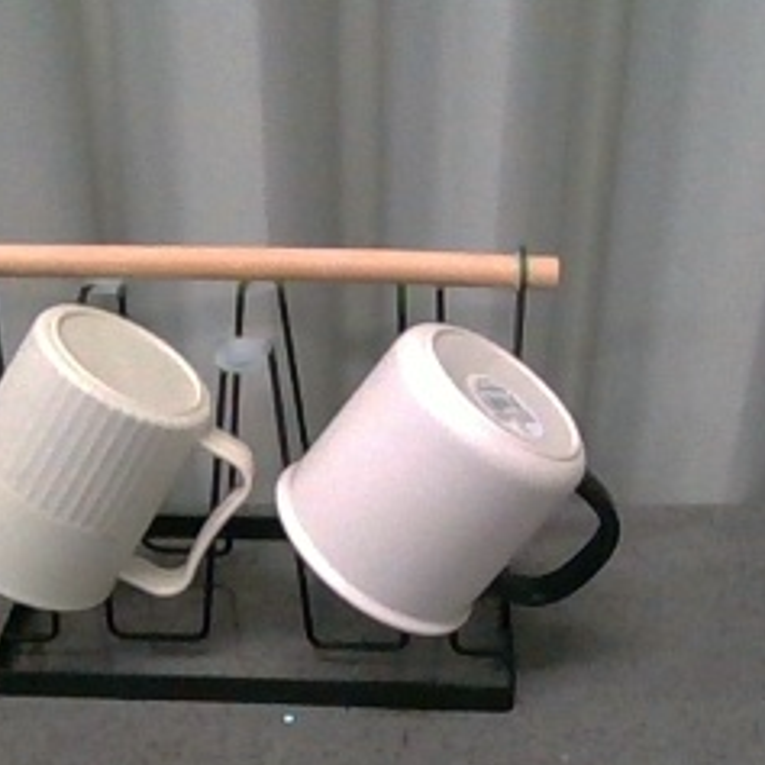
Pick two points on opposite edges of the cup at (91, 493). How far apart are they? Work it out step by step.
True size ≈ 11.6 cm
Opposite edges: (27, 606), (174, 351)
Apparent size = sqrt((174 - 27)^2 + (606 - 351)^2) = 294 px
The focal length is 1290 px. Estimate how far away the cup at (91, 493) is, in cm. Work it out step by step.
Depth = focal length * true size / apparent size = 1290 * 11.6 / 294 = 50.9 cm
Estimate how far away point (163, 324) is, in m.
0.566
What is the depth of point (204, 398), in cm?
50.4
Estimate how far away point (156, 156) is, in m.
0.626
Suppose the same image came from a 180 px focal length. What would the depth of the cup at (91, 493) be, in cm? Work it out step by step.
Depth = focal length * true size / apparent size = 180 * 11.6 / 294 = 7.1 cm
